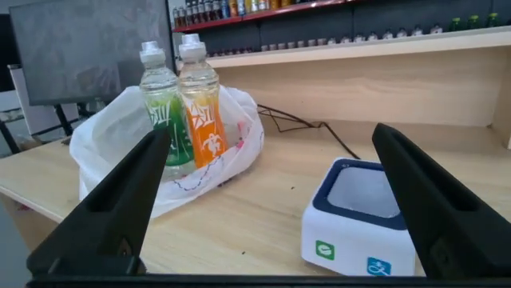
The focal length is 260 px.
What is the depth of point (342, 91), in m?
0.608
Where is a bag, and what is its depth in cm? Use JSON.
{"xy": [108, 134], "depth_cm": 46.8}
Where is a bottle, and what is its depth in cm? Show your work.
Pixel: (200, 82)
Edges: (184, 102), (218, 96)
Apparent span = √((218 - 184)² + (102 - 96)²) = 35 px
Actual span ≈ 5.4 cm
Distance = focal length · actual span / apparent span = 260 · 5.4 / 35 = 40.1 cm
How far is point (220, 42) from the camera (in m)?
2.385
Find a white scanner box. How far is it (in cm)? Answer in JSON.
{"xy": [357, 243], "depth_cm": 22.4}
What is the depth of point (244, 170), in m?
0.446
